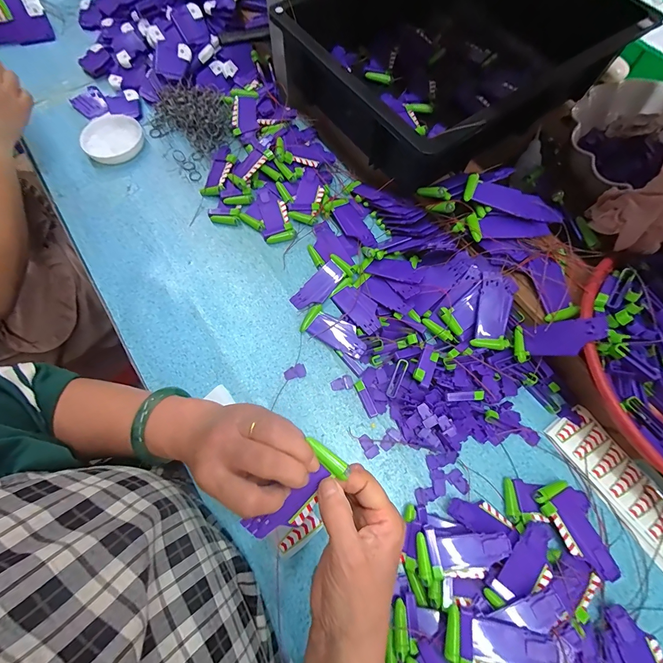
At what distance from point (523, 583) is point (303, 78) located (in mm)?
655

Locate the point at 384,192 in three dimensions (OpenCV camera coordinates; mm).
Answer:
(74, -194, 467)

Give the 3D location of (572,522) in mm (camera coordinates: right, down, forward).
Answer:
(251, 199, 349)

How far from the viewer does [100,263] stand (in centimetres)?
47.5

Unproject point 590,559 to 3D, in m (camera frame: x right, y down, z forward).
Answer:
(0.255, 0.226, 0.330)

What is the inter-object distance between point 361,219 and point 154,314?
1.045 ft

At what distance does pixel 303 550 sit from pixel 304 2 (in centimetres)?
66.8

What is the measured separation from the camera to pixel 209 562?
25.7 cm

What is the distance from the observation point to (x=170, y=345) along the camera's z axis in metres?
0.43

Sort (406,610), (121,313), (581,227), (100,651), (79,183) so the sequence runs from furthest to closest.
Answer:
(79,183) > (121,313) > (581,227) > (406,610) > (100,651)

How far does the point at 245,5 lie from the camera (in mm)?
582

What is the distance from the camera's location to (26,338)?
2.003 feet

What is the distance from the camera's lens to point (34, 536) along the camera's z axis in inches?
7.55

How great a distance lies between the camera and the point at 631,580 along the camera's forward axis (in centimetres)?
34.3

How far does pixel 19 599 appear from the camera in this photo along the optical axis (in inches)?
6.48

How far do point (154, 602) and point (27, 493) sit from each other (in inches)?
4.17

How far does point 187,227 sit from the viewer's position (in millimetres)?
492

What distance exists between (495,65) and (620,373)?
1.643 feet

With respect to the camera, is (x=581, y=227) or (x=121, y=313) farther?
(x=121, y=313)

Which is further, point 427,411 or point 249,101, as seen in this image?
point 249,101

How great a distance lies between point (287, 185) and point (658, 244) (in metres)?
0.46

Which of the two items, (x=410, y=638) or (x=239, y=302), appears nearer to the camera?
(x=410, y=638)

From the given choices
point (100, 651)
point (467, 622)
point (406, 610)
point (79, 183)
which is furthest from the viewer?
point (79, 183)
